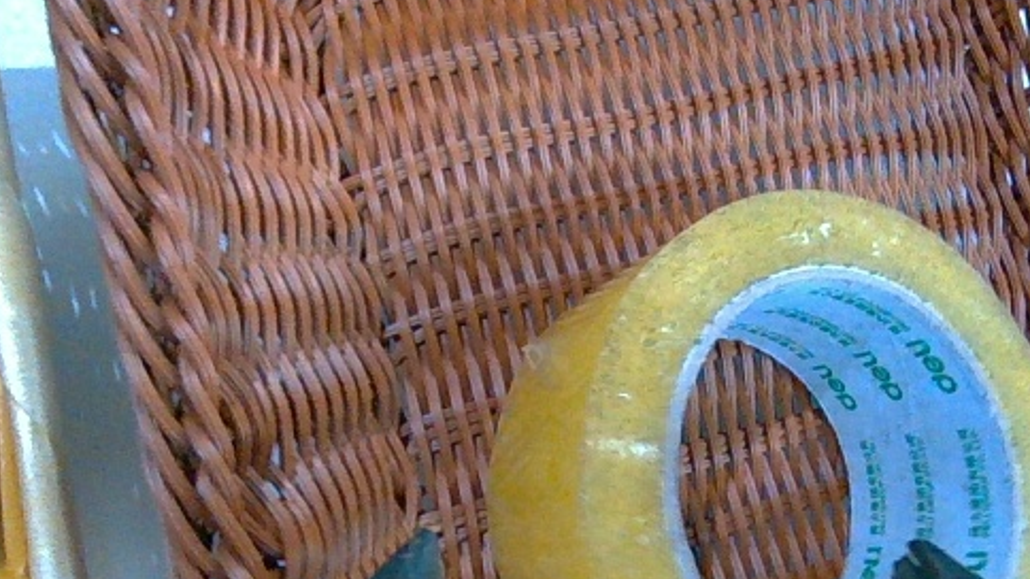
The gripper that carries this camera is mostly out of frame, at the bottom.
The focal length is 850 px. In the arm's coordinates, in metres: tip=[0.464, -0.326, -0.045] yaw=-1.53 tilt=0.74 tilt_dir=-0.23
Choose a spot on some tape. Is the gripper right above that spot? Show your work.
Tape: pixel (607, 503)
Where the gripper would land: (575, 558)
Offset right in the image ≈ 0.005 m
Offset up in the image ≈ 0.010 m
Image right, in the arm's axes = (cos(yaw), sin(yaw)) = (cos(-1.53), sin(-1.53)) = (0.041, -0.999)
Image up, in the arm's axes = (-sin(yaw), cos(yaw)) = (0.999, 0.041)
Move = offset right × image right + offset up × image up = 0.005 × (0.041, -0.999) + 0.010 × (0.999, 0.041) = (0.010, -0.005) m
Goal = tip + move = (0.464, -0.326) + (0.010, -0.005) = (0.474, -0.331) m
Length of the move = √(0.010² + (-0.005)²) = 0.011 m
Lined up (within 0.02 m)? 0.011 < 0.02, so yes
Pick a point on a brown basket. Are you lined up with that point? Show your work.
Brown basket: pixel (541, 77)
Where the gripper would land: (575, 558)
Offset right in the image ≈ 0.003 m
Offset up in the image ≈ 0.117 m
Image right, in the arm's axes = (cos(yaw), sin(yaw)) = (cos(-1.53), sin(-1.53)) = (0.041, -0.999)
Image up, in the arm's axes = (-sin(yaw), cos(yaw)) = (0.999, 0.041)
Move = offset right × image right + offset up × image up = 0.003 × (0.041, -0.999) + 0.117 × (0.999, 0.041) = (0.117, 0.002) m
Goal = tip + move = (0.464, -0.326) + (0.117, 0.002) = (0.581, -0.324) m
Length of the move = √(0.117² + 0.002²) = 0.117 m
Lined up (within 0.02 m)? 0.117 ≥ 0.02, so no
